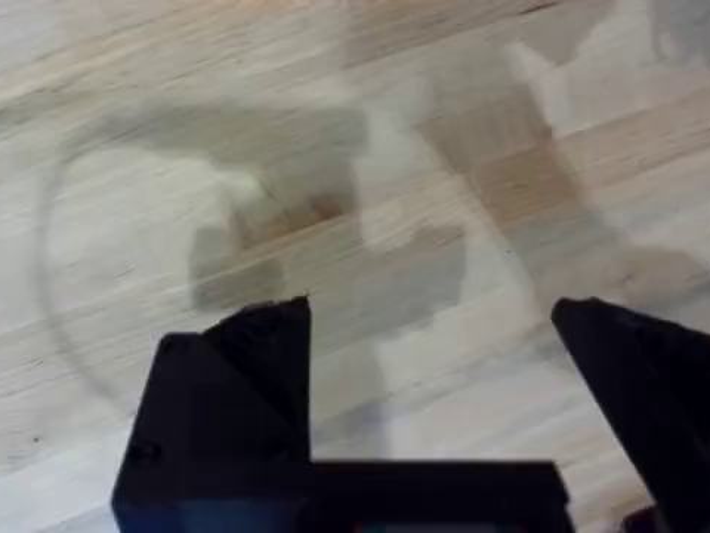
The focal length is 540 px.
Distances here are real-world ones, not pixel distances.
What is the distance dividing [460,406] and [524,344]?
68 millimetres

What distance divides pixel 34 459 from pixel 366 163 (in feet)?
1.01

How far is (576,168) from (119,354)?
0.35 metres

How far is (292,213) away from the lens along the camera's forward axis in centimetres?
36.9

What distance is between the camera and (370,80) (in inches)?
14.50

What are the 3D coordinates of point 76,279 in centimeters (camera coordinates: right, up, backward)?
(-18.5, -0.8, -34.3)

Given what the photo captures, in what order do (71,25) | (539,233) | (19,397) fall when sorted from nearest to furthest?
1. (71,25)
2. (19,397)
3. (539,233)

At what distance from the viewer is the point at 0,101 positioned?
31.8cm

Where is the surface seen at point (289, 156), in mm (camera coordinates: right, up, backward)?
(-45, 75, -363)

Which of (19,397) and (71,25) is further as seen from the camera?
(19,397)

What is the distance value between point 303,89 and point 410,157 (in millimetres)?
87

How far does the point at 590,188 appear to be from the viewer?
1.366 ft

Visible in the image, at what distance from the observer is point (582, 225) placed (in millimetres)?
419

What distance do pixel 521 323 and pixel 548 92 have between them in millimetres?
169

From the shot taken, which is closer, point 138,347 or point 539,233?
point 138,347

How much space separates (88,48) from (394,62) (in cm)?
19.8

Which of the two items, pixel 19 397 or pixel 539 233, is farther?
pixel 539 233

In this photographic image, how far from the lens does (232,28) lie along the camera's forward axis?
344 mm

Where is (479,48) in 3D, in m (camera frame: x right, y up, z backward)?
(0.086, 0.151, -0.382)

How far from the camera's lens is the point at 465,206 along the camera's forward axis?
39.6 centimetres

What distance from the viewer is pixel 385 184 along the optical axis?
381 millimetres

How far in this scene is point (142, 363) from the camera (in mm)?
360

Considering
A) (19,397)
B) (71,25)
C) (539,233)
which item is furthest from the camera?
(539,233)
